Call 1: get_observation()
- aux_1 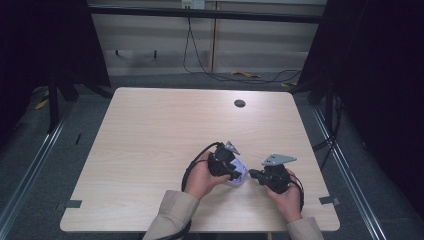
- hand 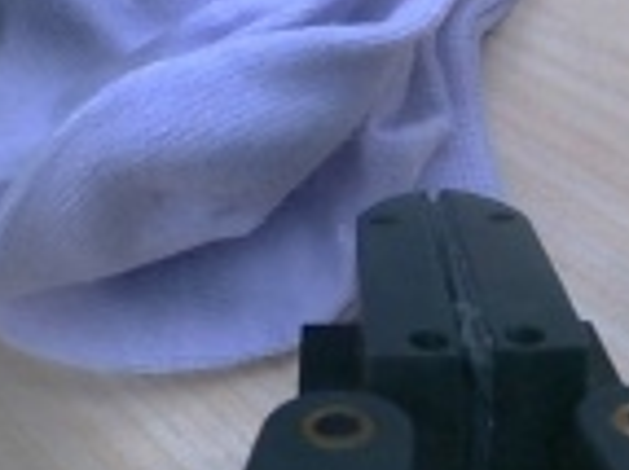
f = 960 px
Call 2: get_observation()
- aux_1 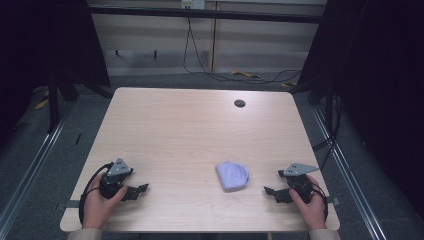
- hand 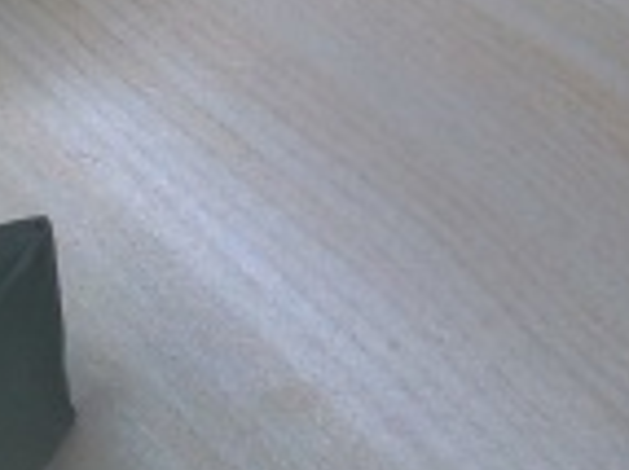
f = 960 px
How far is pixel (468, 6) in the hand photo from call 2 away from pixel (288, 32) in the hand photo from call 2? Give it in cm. Estimated: 2.5 centimeters.
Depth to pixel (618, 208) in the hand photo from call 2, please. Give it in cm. Roughly 11.2 centimeters.
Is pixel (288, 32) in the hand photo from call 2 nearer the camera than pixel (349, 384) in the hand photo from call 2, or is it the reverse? Pixel (349, 384) in the hand photo from call 2, by the look of it.
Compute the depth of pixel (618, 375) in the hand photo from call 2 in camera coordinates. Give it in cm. Somewhere near 10.3 centimeters.
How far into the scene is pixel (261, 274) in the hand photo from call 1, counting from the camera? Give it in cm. 11.3 centimeters or so.
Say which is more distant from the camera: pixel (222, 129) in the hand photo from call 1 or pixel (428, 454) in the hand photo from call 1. Pixel (222, 129) in the hand photo from call 1 is further.
